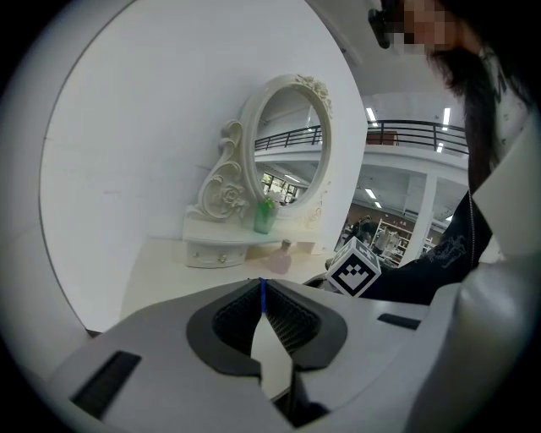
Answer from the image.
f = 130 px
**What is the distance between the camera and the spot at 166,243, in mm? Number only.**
337

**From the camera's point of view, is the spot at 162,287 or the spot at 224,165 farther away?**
spot at 224,165

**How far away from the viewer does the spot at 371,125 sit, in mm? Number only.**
2345

